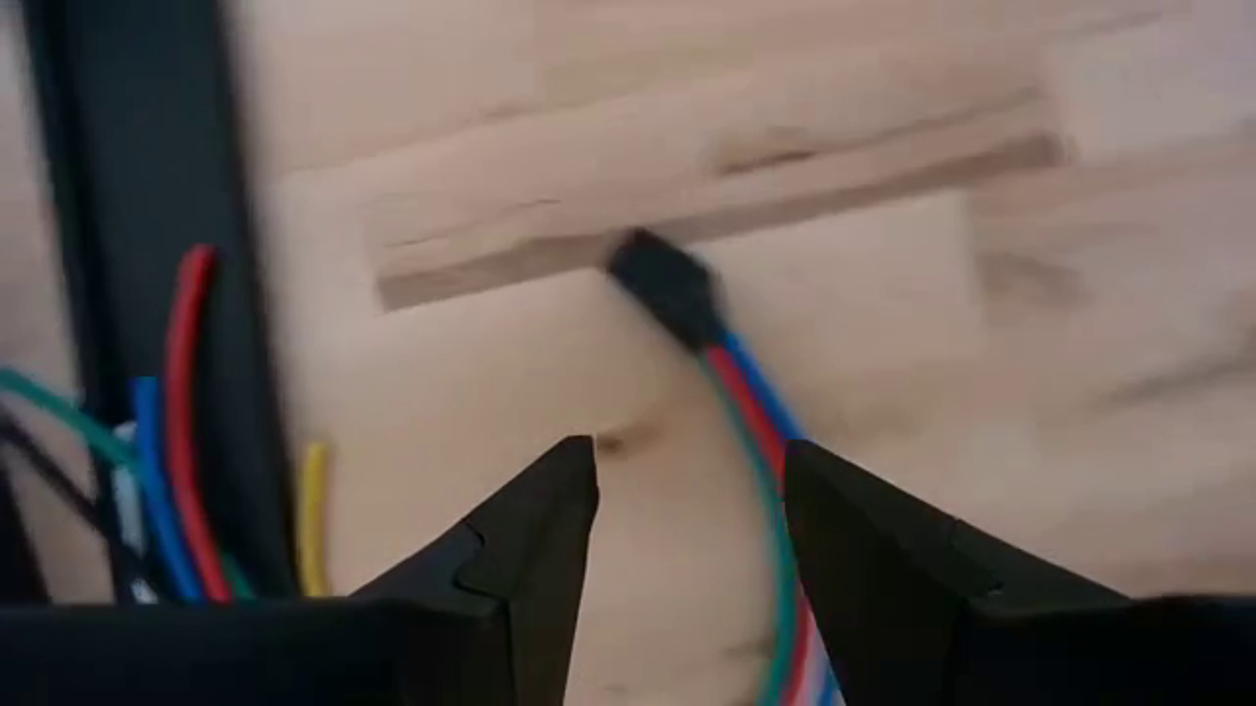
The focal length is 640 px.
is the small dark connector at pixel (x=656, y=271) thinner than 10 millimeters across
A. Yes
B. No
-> B. No
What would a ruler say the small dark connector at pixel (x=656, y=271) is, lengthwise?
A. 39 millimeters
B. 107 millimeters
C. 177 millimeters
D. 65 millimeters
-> A. 39 millimeters
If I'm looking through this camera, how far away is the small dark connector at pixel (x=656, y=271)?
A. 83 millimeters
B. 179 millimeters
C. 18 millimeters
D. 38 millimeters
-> B. 179 millimeters
